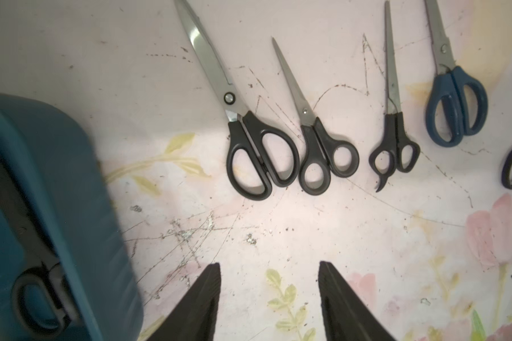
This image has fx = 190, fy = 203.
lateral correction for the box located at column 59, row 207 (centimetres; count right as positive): -12.4
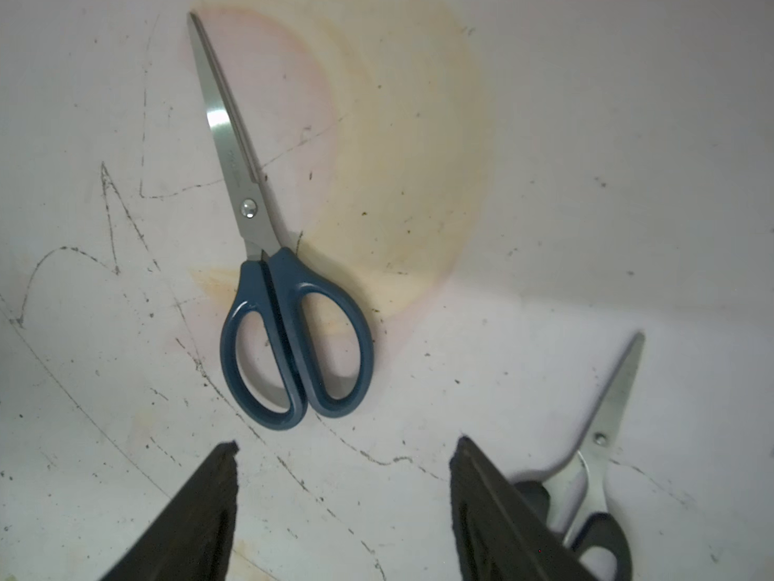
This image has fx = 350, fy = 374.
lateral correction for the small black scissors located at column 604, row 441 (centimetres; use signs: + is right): 10.0
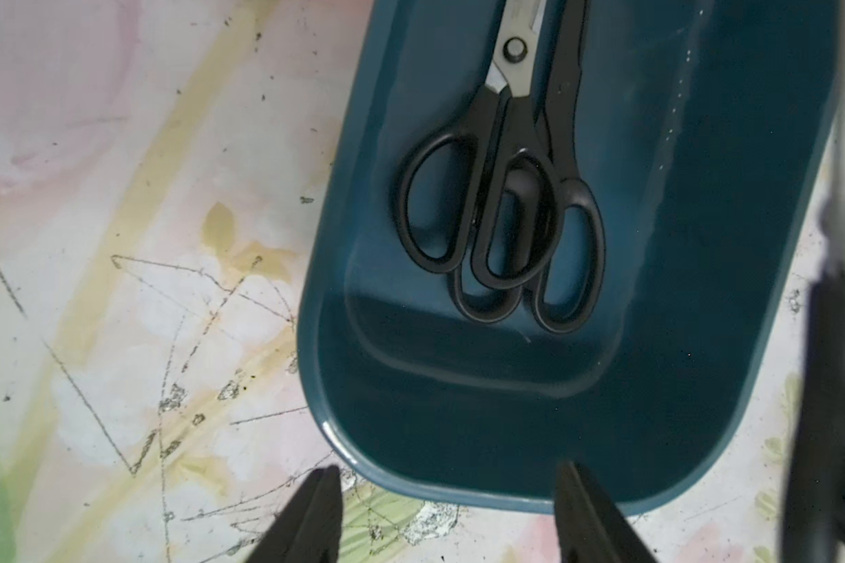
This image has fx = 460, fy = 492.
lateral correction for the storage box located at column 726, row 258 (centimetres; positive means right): 11.7
